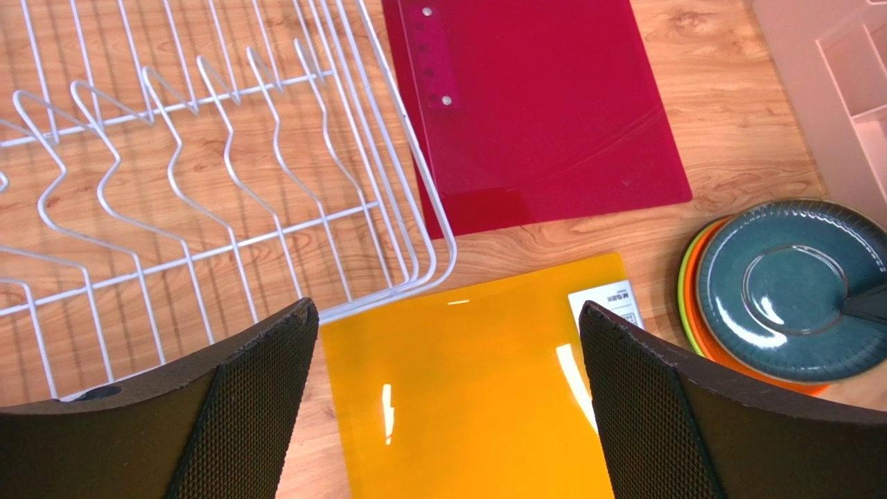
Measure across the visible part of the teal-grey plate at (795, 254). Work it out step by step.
Physical span ≈ 14.7 cm
Edges: (792, 199), (792, 380)
Apparent span = 380 - 199 = 181 px
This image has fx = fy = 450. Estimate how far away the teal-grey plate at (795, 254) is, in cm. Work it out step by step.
Distance from the camera = focal length · physical span / apparent span = 450 · 14.7 / 181 = 36.5 cm
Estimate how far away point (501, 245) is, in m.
0.361
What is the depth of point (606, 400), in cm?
12.1
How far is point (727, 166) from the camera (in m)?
0.421
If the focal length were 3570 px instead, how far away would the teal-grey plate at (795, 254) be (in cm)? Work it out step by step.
Distance from the camera = focal length · physical span / apparent span = 3570 · 14.7 / 181 = 289.9 cm
